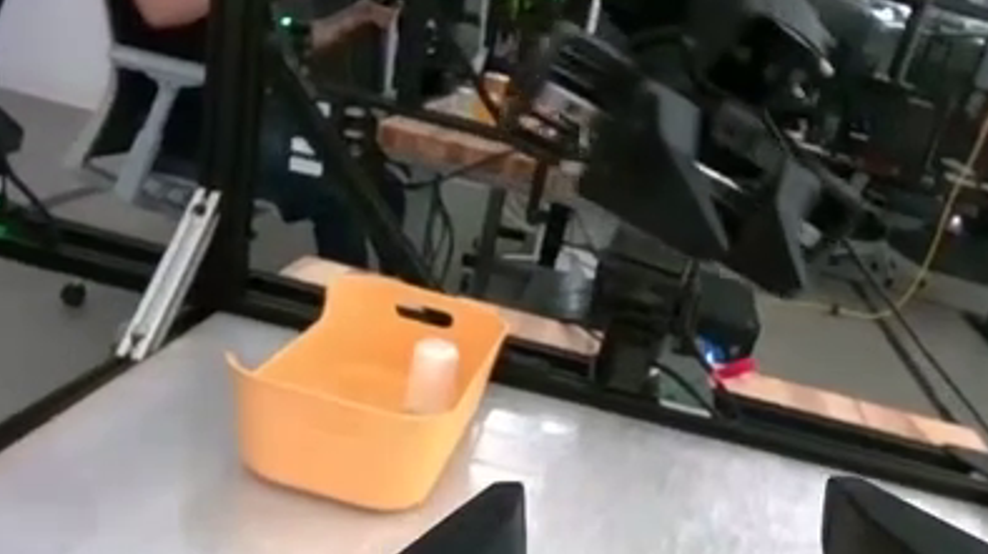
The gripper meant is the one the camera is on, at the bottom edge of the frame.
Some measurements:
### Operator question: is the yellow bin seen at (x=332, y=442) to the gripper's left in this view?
Yes

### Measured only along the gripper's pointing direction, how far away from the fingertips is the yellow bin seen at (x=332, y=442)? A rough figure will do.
0.34m

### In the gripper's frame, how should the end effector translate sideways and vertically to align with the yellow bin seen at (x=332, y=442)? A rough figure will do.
Left: 0.18m / down: 0.14m

